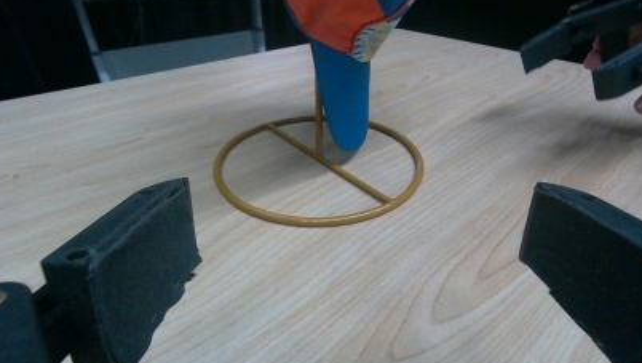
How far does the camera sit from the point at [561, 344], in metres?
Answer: 0.145 m
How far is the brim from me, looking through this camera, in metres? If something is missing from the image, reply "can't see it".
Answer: 0.237 m
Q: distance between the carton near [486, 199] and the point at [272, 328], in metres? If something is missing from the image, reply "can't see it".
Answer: can't see it
